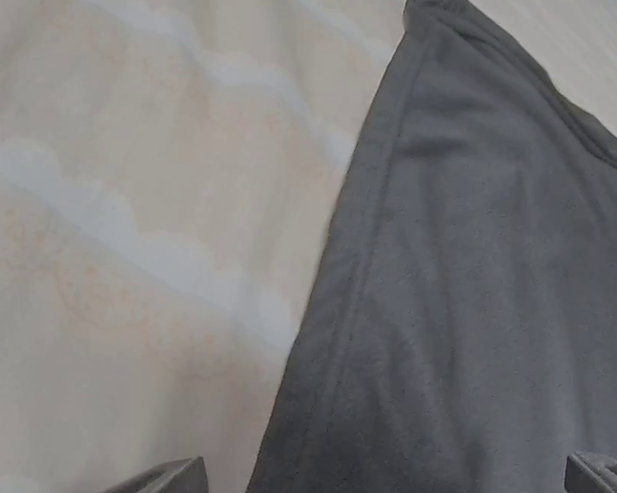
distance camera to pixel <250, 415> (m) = 0.10
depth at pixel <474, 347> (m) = 0.13
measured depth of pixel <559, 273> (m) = 0.17
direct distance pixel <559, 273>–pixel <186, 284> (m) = 0.16
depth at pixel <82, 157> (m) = 0.11
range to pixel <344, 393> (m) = 0.11
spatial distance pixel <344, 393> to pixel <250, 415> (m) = 0.03
